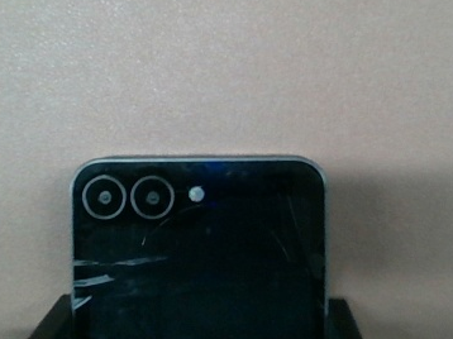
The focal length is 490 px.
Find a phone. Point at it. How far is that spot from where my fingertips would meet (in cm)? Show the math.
Where the fingertips would meet: at (207, 318), depth: about 16.4 cm
Phone: at (201, 252), depth: about 14.1 cm
Forward = object depth - fingertip depth = 14.1 - 16.4 = -2.3 cm
Right of the fingertips: about 0.0 cm
Down from the fingertips: about -2.7 cm
Distance = sqrt(forward^2 + right^2 + down^2) = sqrt((-2.3)^2 + 0.0^2 + (-2.7)^2) = 3.5 cm
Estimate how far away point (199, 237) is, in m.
0.141
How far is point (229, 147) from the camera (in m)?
0.151
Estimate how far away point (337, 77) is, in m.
0.151
